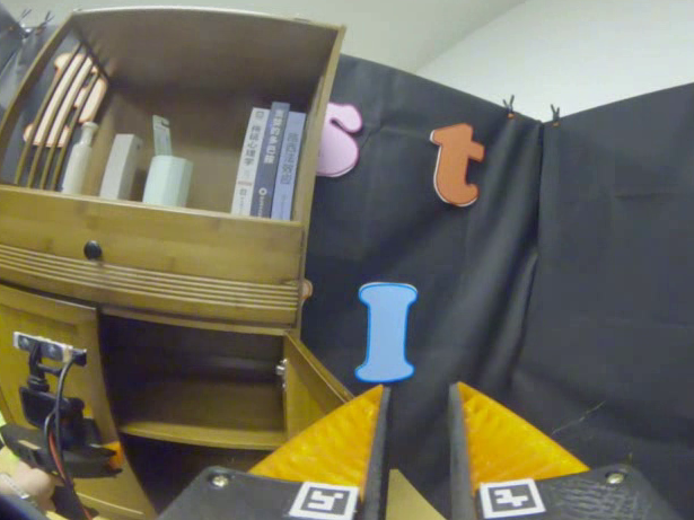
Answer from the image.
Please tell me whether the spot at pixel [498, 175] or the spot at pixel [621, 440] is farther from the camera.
It would be the spot at pixel [498, 175].

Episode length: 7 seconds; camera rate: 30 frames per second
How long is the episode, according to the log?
The episode is 7 seconds long.

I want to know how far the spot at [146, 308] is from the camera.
41.3cm.

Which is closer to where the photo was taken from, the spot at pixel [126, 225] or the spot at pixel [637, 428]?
I'd say the spot at pixel [126, 225].

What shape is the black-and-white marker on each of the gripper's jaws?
Square

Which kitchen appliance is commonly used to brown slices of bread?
A toaster

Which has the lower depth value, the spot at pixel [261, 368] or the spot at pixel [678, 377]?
It's the spot at pixel [678, 377].

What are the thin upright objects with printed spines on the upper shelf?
Books

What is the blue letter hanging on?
A black cloth backdrop

